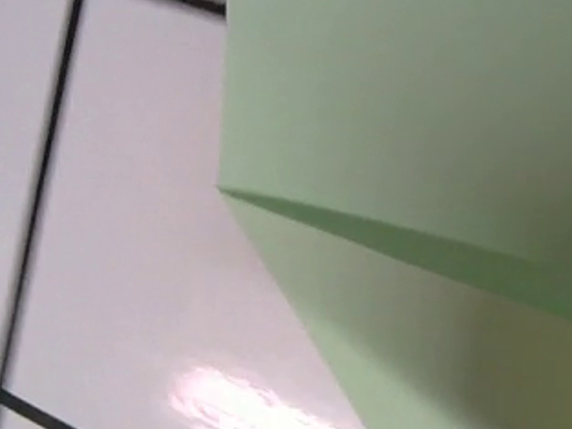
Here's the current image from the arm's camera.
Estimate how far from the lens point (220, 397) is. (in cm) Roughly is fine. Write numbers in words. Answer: Fifteen centimetres.
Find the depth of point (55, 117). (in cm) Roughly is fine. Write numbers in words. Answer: Sixteen centimetres.
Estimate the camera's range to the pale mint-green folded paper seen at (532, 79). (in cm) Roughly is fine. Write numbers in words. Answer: Twelve centimetres.
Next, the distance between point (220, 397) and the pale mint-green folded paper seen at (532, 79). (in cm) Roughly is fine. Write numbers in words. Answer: Nine centimetres.
